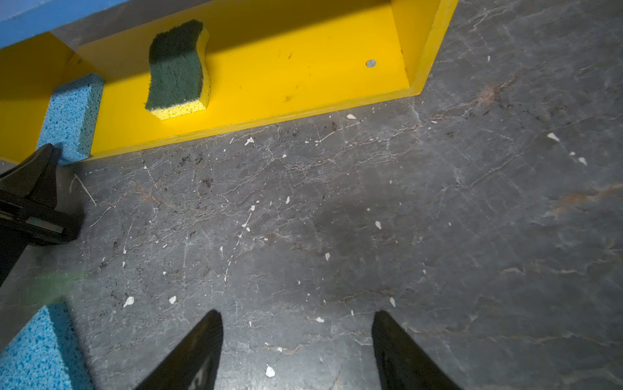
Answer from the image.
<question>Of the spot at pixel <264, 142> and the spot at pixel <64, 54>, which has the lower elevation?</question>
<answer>The spot at pixel <264, 142></answer>
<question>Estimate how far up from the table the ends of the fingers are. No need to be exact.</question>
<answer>4 in</answer>
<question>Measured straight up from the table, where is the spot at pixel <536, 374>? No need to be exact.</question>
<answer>0 in</answer>
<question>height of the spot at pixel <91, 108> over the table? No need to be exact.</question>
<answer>1 in</answer>
